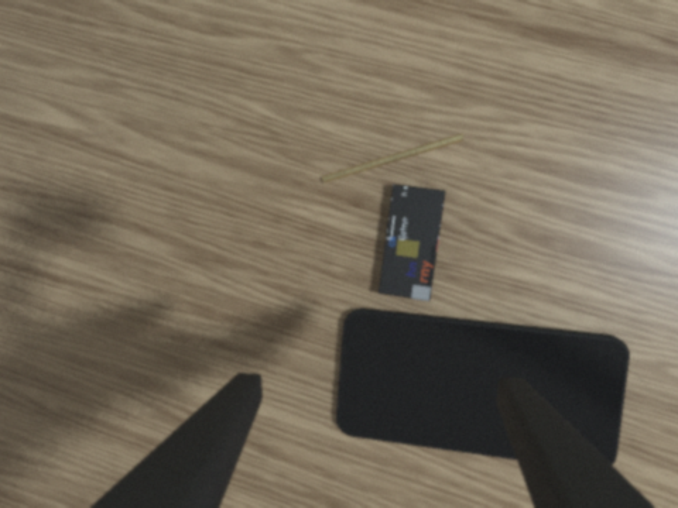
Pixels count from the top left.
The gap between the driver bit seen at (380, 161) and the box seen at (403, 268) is 13mm.
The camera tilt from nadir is 13 degrees.
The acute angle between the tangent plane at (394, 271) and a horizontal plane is 0 degrees.
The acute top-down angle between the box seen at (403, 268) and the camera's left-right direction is 83 degrees.
